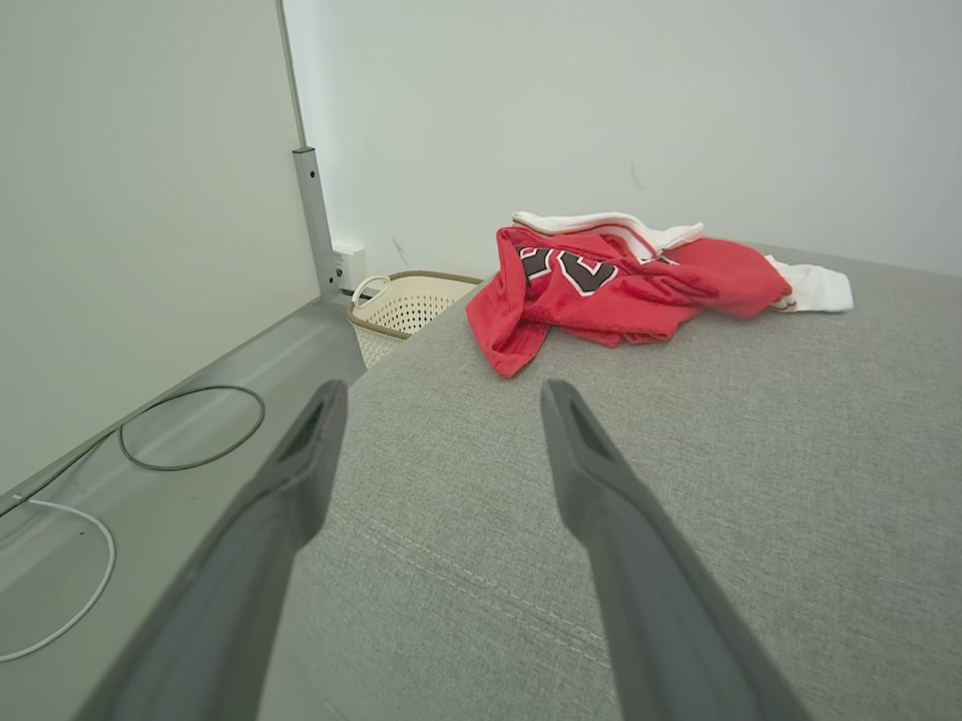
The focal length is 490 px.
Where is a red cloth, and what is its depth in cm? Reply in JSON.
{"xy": [618, 298], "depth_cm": 31.6}
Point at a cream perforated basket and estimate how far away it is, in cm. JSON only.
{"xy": [418, 293], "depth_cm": 92.7}
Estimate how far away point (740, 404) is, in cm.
26.1
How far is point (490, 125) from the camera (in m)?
0.74
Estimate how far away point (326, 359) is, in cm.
95.9
